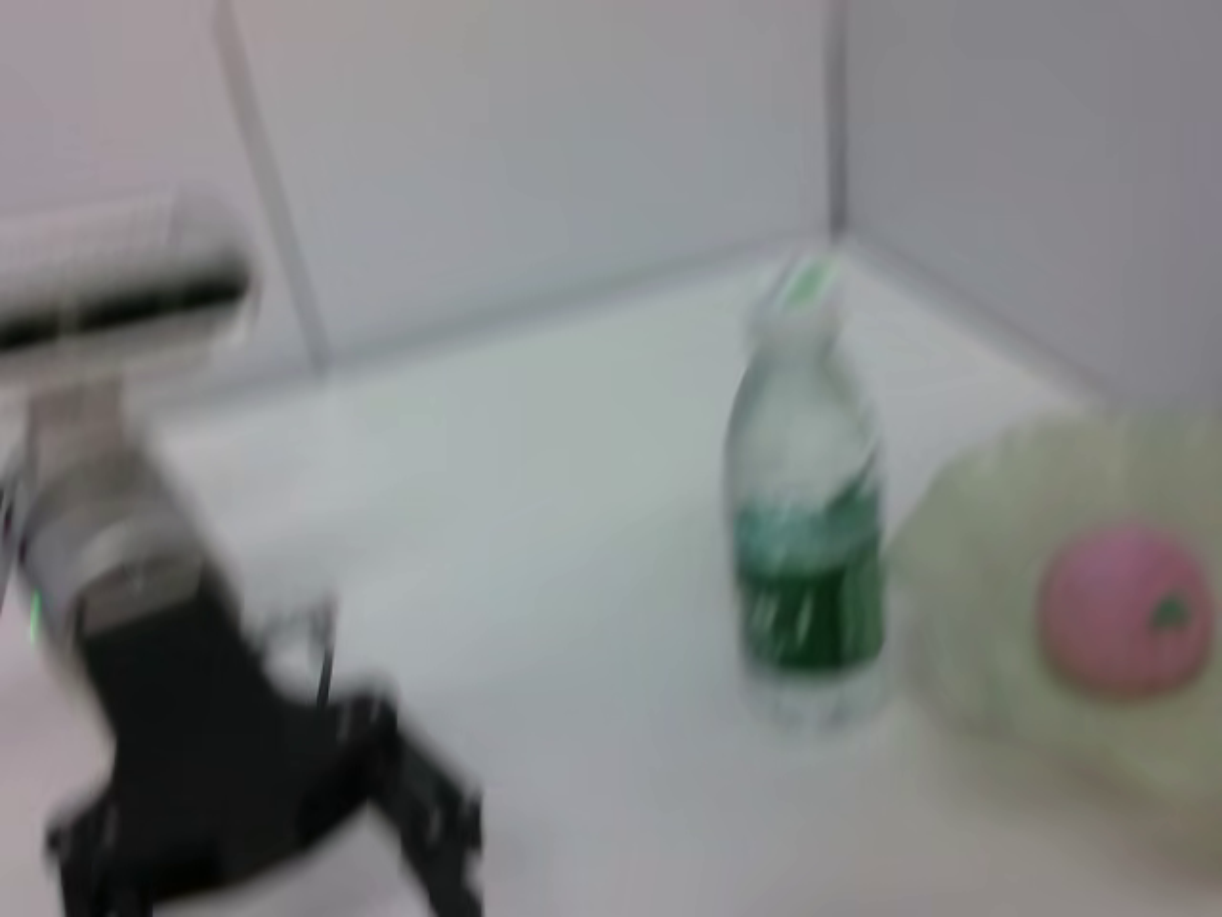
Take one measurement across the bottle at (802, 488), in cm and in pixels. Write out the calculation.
Physical size ≈ 5.8 cm
Endpoints: (727, 494), (883, 482)
Size in pixels = √((883 - 727)² + (494 - 482)²) = 156 px
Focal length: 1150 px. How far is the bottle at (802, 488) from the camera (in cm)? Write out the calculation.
Distance = focal length × physical size / size in pixels = 1150 × 5.8 / 156 = 42.8 cm
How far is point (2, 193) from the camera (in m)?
0.721
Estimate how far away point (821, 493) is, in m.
0.412
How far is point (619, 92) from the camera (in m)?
0.808
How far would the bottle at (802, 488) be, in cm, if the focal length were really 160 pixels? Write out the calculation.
Distance = focal length × physical size / size in pixels = 160 × 5.8 / 156 = 5.9 cm
